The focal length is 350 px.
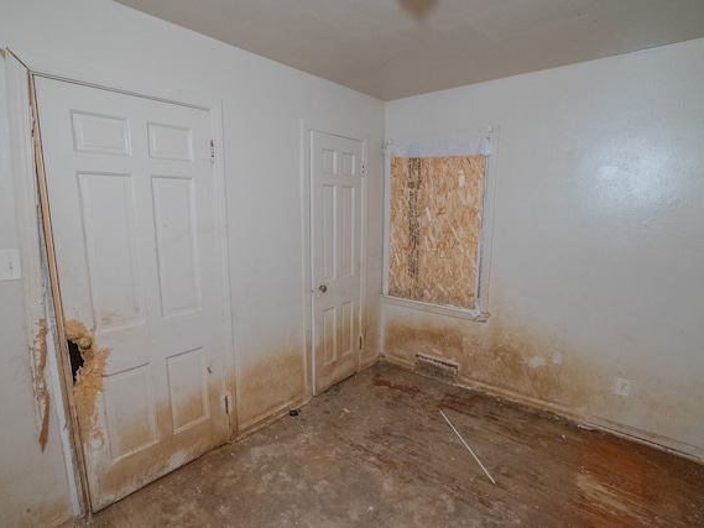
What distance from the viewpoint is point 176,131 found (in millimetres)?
1901

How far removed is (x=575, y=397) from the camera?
2589mm

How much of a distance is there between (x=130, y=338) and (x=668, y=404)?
10.7 feet

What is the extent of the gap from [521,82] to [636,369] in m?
2.13

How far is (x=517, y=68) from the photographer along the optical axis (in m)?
2.43

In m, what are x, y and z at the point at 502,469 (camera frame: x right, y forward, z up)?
(0.91, 2.12, -1.23)

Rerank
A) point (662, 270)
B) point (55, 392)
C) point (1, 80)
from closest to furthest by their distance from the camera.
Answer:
point (1, 80) < point (55, 392) < point (662, 270)

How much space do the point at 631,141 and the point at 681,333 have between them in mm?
1231

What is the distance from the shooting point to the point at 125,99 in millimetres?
1710

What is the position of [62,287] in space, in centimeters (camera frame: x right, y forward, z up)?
(-133, 161, -11)

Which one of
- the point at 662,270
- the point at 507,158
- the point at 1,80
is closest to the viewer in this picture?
the point at 1,80

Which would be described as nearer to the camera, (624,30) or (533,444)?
(624,30)

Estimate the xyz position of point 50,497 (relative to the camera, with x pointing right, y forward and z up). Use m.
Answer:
(-1.42, 1.65, -1.10)

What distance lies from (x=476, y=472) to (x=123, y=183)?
2.51 metres

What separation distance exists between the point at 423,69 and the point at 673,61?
56.5 inches

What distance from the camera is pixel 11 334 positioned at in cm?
150

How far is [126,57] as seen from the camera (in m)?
1.69

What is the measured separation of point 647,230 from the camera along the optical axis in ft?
7.31

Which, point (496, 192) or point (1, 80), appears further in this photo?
point (496, 192)

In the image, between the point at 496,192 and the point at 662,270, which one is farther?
the point at 496,192

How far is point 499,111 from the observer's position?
267 centimetres

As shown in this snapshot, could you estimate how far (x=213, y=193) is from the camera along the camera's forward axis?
2.08 meters

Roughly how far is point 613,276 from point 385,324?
1.92 metres
